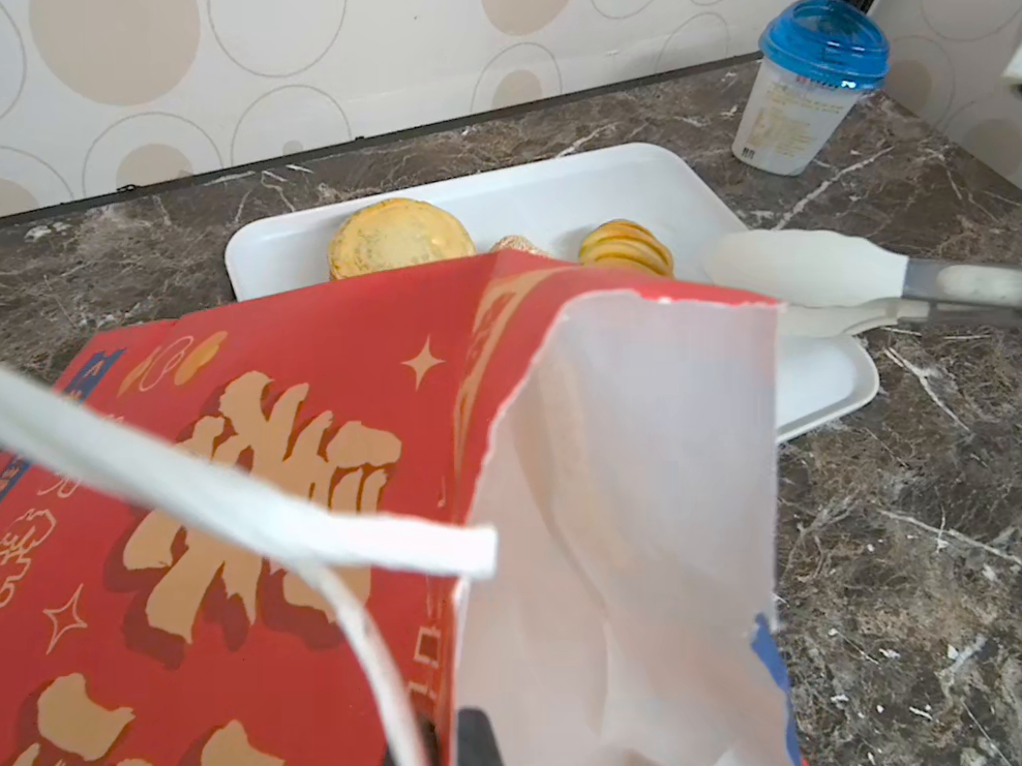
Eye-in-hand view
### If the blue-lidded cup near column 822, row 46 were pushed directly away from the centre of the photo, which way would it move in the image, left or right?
right

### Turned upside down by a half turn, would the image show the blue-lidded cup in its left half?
yes

